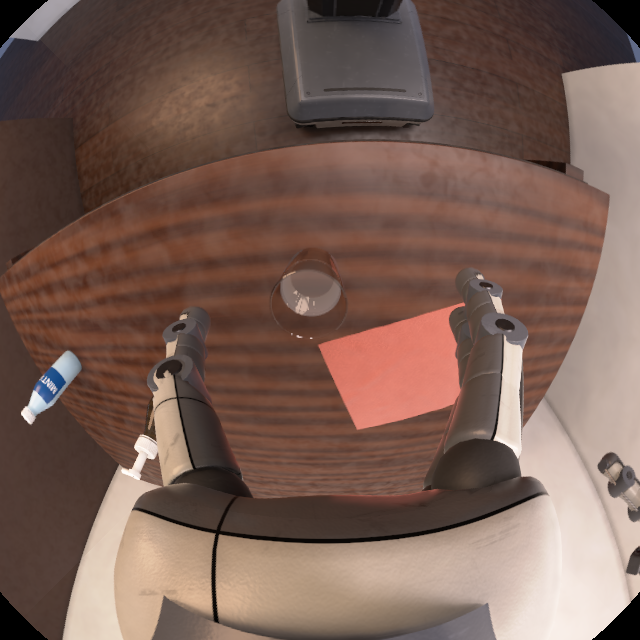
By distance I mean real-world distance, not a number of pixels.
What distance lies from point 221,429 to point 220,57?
4.204ft

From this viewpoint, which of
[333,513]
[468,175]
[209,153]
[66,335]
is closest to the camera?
[333,513]

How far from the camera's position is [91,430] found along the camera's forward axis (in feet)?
2.122

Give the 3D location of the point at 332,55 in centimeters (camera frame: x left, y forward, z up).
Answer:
(-3.6, 44.7, 77.1)

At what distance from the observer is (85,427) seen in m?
0.645

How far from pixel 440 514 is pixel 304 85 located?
85.4cm

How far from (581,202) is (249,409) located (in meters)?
0.724

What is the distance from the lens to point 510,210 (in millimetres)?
255

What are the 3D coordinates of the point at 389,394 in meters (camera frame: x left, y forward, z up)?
(-0.125, 0.431, -0.134)

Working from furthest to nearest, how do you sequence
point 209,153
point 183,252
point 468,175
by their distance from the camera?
point 209,153 → point 183,252 → point 468,175

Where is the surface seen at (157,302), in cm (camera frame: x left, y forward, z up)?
(25.8, 34.4, 2.8)

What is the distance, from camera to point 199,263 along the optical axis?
31.2 cm

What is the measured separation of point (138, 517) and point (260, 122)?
110.6cm

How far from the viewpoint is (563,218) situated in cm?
24.5

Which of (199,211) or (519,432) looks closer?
(519,432)

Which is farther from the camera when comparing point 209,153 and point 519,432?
point 209,153

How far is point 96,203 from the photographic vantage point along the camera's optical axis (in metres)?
0.875

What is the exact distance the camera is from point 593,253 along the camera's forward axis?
10.36 inches

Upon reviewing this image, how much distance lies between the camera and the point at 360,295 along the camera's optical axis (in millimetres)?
333

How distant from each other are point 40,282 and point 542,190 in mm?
976

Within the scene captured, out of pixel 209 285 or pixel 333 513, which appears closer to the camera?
pixel 333 513

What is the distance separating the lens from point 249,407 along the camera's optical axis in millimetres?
461

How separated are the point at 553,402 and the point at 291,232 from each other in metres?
1.777
